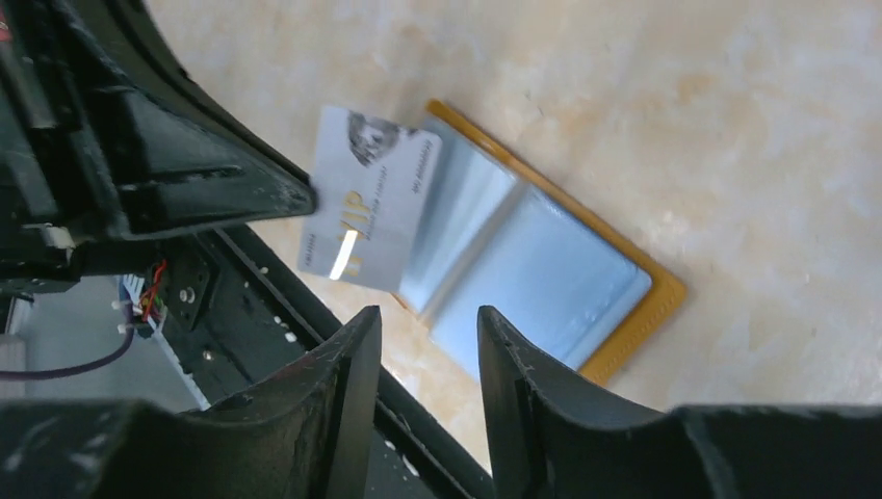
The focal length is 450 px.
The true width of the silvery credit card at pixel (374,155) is 0.051 metres.
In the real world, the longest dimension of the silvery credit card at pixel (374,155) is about 0.081 metres.
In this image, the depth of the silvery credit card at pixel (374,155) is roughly 0.202 metres.
